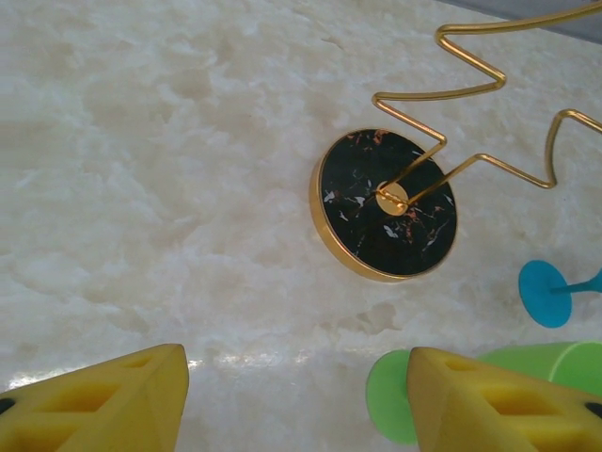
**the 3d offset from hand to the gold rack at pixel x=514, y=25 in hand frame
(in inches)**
4.2 inches to the right, 3.3 inches up, 5.4 inches forward.

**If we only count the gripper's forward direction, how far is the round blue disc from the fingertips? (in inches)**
9.9 inches.

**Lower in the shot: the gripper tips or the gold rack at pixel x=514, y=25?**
The gripper tips.

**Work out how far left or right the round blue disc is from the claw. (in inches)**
10.8 inches to the right.

